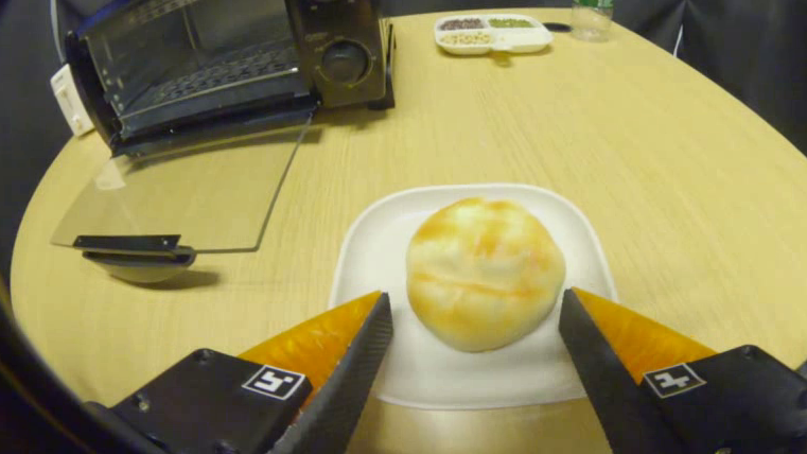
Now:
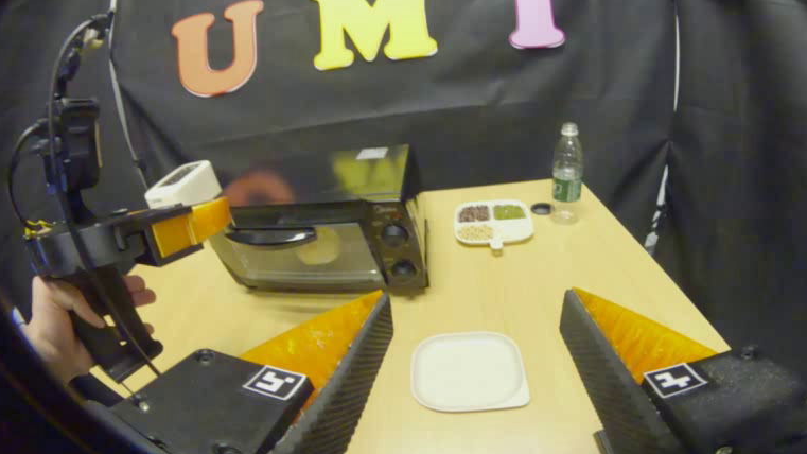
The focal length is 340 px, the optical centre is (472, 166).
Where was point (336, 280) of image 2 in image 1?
[242, 103]
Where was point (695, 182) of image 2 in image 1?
[718, 41]
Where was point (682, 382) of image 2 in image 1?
on the gripper
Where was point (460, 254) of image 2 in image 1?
[445, 66]
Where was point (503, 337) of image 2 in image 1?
[548, 178]
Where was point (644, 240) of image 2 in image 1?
hidden
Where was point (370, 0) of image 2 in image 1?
out of view
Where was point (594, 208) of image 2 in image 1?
[624, 33]
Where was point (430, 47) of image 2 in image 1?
out of view
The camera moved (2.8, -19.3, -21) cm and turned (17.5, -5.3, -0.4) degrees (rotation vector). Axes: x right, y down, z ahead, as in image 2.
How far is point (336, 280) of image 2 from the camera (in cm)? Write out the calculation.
Same point in image 1: (242, 103)
Lens distortion: too large to triangulate
Depth by eye ≈ 49.6 cm
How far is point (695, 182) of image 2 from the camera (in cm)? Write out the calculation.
Same point in image 1: (718, 41)
Lens distortion: too large to triangulate
Depth by eye ≈ 88.7 cm
